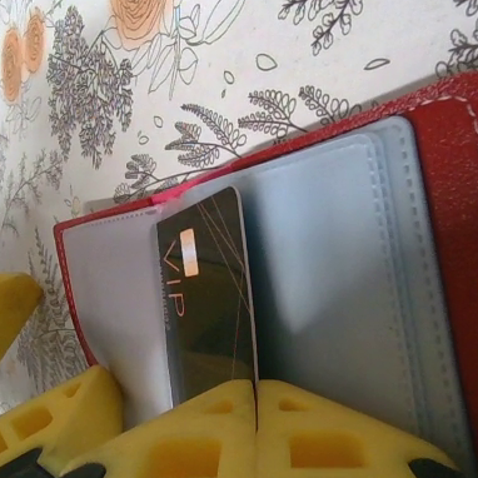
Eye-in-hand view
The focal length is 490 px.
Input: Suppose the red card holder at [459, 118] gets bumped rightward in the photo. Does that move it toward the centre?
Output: no
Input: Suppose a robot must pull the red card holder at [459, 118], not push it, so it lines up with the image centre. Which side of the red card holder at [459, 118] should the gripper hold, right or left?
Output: left
